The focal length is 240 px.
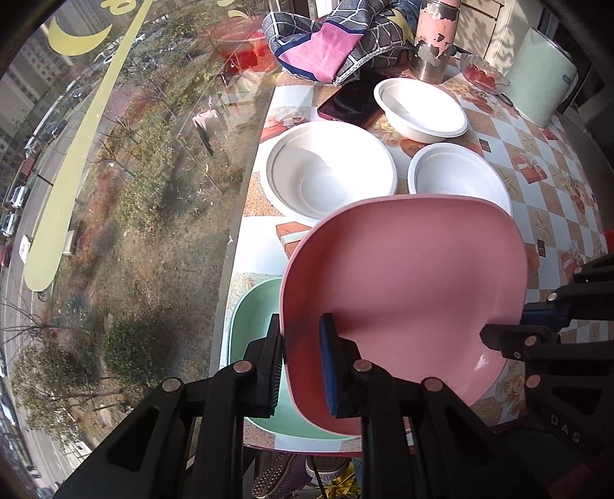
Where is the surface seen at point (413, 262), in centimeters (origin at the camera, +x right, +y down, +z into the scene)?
(6.1, 0.0, 12.0)

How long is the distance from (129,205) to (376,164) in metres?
1.86

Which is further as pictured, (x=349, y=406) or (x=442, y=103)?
(x=442, y=103)

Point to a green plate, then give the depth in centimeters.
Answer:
(255, 326), 22.2 centimeters

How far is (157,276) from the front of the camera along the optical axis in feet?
3.97

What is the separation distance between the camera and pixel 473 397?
0.379 ft

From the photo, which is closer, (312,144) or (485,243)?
(485,243)

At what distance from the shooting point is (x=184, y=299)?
115.0cm

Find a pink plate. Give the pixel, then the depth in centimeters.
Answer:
(407, 292), 12.6 centimeters

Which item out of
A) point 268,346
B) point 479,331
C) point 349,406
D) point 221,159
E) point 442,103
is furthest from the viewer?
point 221,159

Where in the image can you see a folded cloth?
(338,42)

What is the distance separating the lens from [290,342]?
11.5 centimetres

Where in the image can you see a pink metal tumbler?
(436, 42)

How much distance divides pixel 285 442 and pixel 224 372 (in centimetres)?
19.3

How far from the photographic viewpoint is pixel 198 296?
1.14 m

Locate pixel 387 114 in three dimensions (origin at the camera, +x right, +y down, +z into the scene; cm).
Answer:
(11.4, -19.7, 25.9)

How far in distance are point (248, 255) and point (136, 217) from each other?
1608 millimetres

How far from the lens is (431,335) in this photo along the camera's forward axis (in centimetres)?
13.0

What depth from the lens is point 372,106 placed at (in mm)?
286

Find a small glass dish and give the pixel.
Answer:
[484, 75]

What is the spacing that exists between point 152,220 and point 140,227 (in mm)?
115

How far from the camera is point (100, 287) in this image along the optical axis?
4.151 ft

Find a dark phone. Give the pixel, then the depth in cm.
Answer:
(351,102), 29.1 cm
